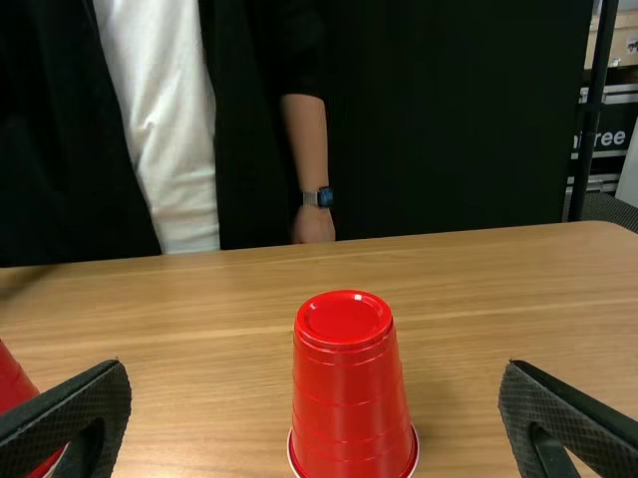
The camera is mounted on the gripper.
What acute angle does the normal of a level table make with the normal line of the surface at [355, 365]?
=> 82°
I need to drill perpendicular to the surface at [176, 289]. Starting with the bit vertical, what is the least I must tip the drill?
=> 0°
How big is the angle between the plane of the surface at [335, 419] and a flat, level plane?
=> 84°
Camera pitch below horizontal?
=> 23°
